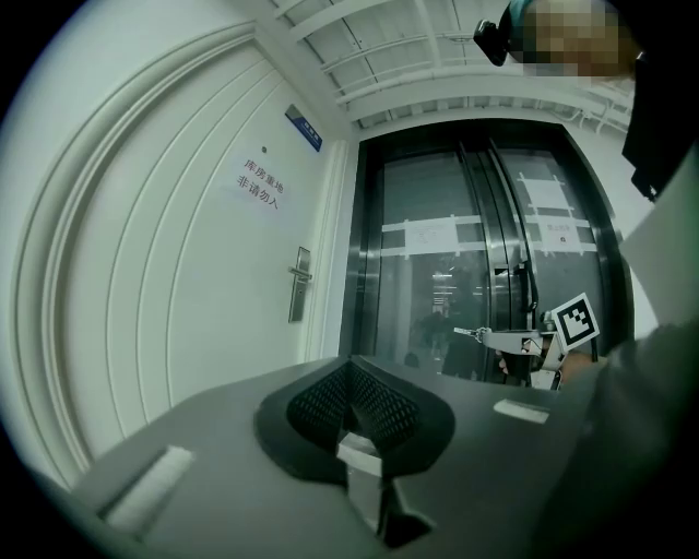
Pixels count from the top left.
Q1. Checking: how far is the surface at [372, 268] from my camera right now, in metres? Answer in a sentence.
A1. The surface at [372, 268] is at a depth of 1.073 m.

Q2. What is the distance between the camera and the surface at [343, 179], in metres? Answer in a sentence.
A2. Seen from the camera, the surface at [343, 179] lies at a depth of 0.923 m.

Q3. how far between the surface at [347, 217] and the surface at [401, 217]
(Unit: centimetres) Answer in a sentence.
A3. The real-world distance between the surface at [347, 217] and the surface at [401, 217] is approximately 36.5 cm.

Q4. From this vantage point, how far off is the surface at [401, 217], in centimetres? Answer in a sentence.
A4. The camera is separated from the surface at [401, 217] by 105.1 cm.

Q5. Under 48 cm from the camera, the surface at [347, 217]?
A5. No

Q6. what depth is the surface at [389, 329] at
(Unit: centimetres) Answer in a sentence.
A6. Along the camera's viewing axis, the surface at [389, 329] is 96.5 cm out.

